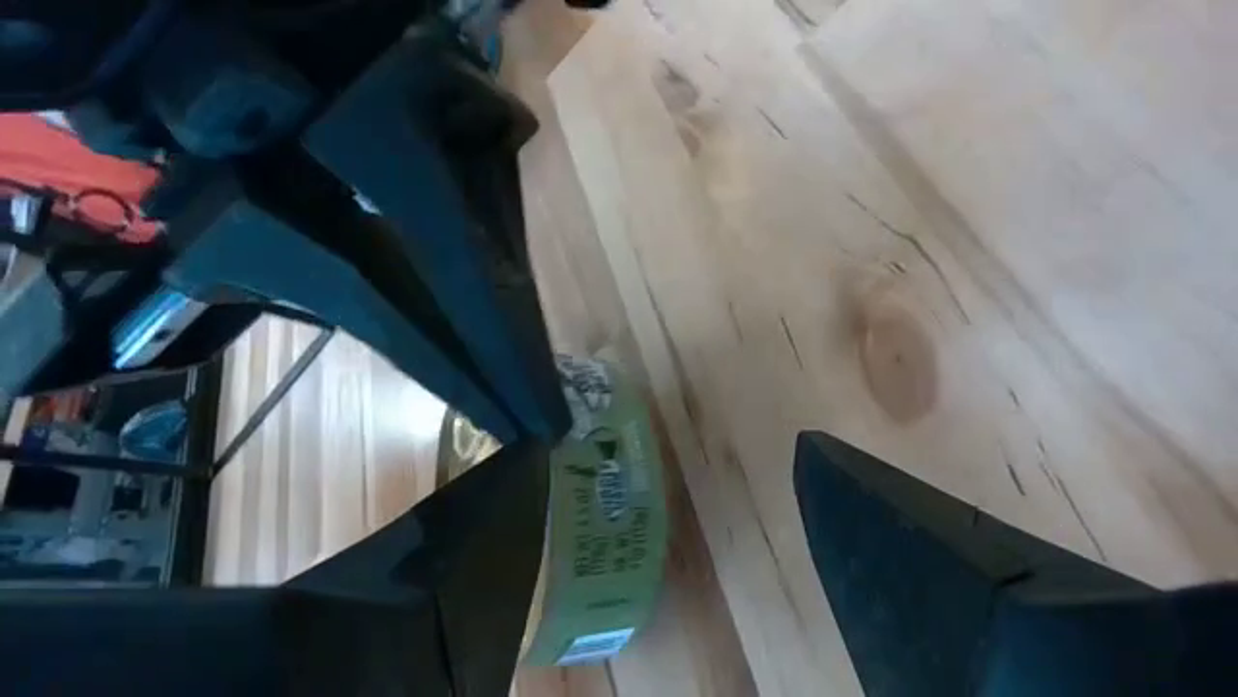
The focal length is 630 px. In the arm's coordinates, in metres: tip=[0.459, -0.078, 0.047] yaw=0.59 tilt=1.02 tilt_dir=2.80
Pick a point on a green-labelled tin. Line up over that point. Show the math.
Green-labelled tin: at (604, 558)
Spot straight below the gripper: (831, 501)
Offset right in the image ≈ -0.039 m
Offset up in the image ≈ -0.012 m
Image right, in the arm's axes = (cos(yaw), sin(yaw)) = (cos(0.59), sin(0.59)) = (0.831, 0.556)
Image up, in the arm's axes = (-sin(yaw), cos(yaw)) = (-0.556, 0.831)
Move = offset right × image right + offset up × image up = -0.039 × (0.831, 0.556) + (-0.012) × (-0.556, 0.831) = (-0.026, -0.032) m
New position = tip + move = (0.459, -0.078) + (-0.026, -0.032) = (0.433, -0.110) m
Length of the move = √((-0.026)² + (-0.032)²) = 0.041 m
Lined up before moving (within 0.02 m)? 0.041 ≥ 0.02, so no
